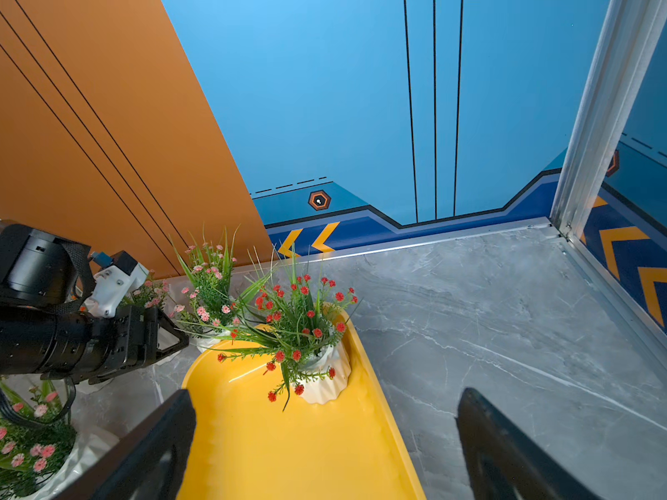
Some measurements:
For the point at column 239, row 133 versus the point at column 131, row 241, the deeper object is the point at column 131, row 241.
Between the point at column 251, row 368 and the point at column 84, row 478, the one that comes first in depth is the point at column 84, row 478.
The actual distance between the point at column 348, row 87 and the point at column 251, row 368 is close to 454mm.
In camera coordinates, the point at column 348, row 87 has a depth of 448mm.
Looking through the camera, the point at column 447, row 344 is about 415mm away.
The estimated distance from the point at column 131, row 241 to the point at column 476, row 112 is 771mm.
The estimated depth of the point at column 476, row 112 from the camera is 464mm.
